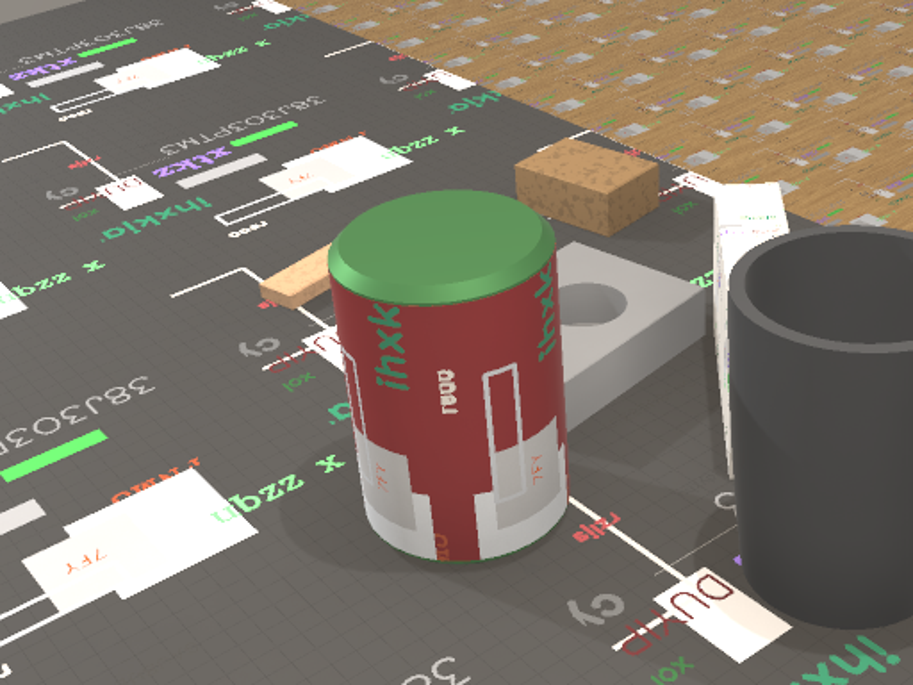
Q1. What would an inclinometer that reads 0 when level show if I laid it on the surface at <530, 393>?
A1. 90°

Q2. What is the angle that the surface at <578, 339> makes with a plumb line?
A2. 90°

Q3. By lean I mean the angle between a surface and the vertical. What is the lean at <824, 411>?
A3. 1°

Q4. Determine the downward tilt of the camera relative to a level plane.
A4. 31°

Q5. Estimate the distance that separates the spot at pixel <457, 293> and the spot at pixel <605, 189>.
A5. 10.1 inches

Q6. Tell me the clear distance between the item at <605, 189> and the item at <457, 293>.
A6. 6.8 inches

